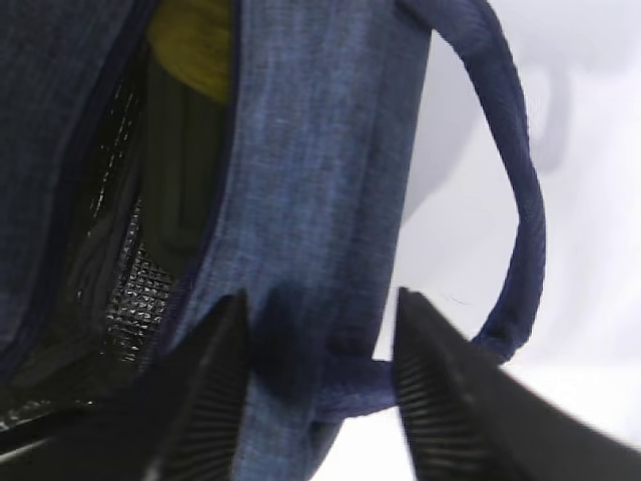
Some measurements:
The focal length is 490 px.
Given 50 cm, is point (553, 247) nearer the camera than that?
yes
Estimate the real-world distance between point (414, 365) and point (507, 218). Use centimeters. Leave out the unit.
20.7
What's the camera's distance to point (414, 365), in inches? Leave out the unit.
3.9
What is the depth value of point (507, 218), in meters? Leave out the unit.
0.283
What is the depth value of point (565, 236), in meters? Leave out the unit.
0.276
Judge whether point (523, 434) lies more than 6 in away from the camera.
no
